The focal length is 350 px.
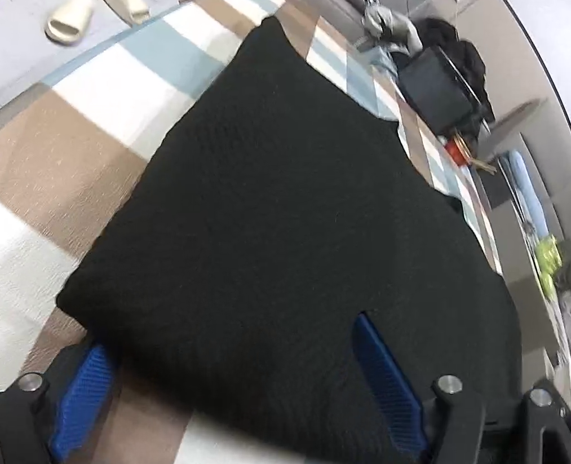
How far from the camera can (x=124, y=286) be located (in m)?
0.114

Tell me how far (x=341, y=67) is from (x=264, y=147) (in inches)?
13.17

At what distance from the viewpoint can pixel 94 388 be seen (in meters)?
0.090

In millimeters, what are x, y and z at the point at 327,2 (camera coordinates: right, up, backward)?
(232, 1078, -1386)

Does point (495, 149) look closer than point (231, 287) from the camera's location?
No

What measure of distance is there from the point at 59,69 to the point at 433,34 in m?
2.317

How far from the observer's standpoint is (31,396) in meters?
0.059

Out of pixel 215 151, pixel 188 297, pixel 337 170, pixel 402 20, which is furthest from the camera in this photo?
pixel 402 20

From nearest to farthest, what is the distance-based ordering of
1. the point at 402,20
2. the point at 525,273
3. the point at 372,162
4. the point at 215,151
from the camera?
the point at 215,151, the point at 372,162, the point at 525,273, the point at 402,20

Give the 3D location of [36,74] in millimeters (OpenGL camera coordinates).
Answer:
(-606, 395, -635)

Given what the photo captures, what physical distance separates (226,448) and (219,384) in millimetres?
39

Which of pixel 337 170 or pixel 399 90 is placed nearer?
pixel 337 170

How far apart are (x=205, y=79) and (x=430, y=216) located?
0.291 meters

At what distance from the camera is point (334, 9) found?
1405 mm

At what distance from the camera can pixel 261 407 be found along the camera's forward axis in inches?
5.40

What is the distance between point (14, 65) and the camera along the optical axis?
59.5 centimetres

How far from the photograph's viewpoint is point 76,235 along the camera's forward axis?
0.430 ft

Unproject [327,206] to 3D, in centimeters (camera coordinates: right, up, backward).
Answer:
(2.9, 1.7, -23.3)

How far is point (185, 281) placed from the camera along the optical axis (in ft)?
0.437

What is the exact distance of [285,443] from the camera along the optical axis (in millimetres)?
148

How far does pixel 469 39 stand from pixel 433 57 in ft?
5.749

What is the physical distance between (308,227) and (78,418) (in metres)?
0.163
